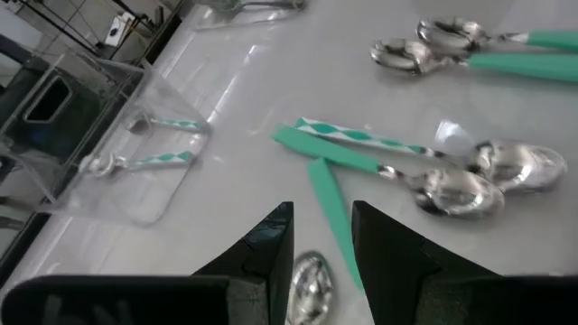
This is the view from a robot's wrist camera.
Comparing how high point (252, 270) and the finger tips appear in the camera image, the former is lower.
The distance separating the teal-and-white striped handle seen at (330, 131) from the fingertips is 6.6 inches.
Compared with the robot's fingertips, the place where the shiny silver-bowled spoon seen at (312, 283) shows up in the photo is lower.
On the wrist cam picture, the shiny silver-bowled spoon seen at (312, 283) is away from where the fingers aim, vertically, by 4.0 inches down.
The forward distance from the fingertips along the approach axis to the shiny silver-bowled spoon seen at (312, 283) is 3.1 inches.
